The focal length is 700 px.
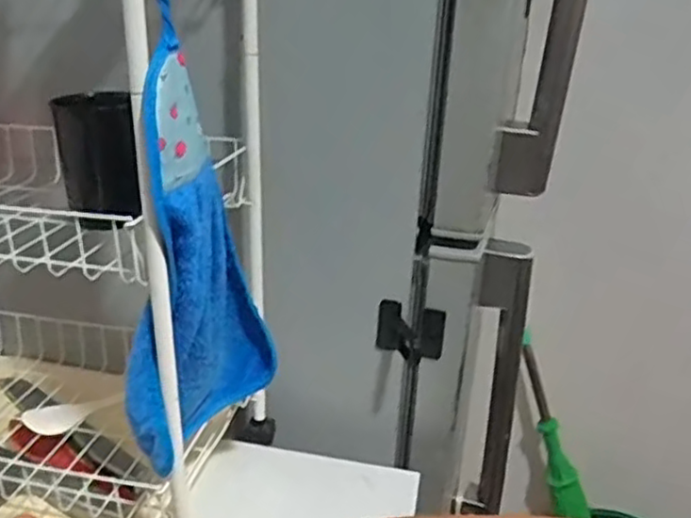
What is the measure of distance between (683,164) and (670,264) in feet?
0.878

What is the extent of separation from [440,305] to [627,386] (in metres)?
0.887

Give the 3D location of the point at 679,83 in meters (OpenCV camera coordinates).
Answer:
(0.351, -0.185, 0.762)

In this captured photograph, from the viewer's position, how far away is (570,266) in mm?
1213

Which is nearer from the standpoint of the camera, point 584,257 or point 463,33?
point 463,33

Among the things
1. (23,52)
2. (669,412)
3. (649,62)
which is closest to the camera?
(23,52)

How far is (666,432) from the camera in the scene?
147.2cm

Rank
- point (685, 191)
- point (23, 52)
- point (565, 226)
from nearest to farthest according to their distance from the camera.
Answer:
point (23, 52), point (685, 191), point (565, 226)

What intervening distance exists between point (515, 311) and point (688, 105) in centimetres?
31.7

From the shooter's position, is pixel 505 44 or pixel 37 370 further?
pixel 37 370

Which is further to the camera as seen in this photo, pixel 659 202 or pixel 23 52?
pixel 659 202

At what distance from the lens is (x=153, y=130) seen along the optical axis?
1.357 ft

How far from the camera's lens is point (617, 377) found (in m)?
1.398

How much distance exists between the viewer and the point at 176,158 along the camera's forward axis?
0.438 meters

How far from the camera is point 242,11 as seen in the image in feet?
1.925

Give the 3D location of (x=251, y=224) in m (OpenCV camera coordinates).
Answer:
(-0.089, -0.032, 0.653)

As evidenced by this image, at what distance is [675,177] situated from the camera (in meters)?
0.990

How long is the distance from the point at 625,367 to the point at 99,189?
1.135 m

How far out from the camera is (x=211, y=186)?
0.486 meters

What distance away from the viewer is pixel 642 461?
5.003ft

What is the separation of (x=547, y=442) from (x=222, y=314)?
103.7 cm

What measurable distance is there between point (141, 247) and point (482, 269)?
37.7cm

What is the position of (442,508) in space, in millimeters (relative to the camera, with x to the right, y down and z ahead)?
(115, 298, 845)
